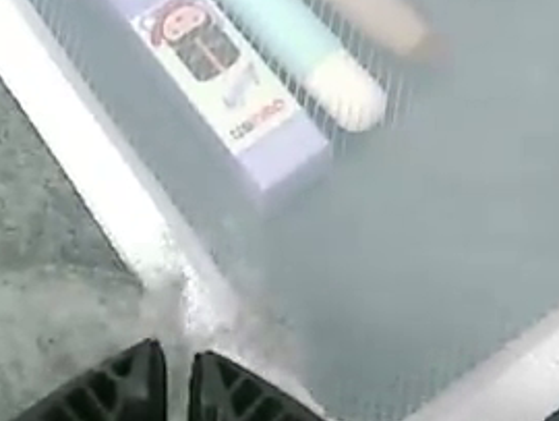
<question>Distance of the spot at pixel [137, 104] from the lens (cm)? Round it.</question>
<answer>19 cm</answer>
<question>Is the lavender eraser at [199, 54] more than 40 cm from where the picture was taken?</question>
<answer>Nope</answer>
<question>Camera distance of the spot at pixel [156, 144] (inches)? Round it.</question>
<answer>7 in</answer>
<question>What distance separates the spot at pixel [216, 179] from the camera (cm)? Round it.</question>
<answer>18 cm</answer>
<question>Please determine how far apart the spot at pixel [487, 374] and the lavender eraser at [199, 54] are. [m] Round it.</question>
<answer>0.08 m</answer>
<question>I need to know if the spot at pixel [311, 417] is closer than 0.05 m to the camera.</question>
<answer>Nope</answer>
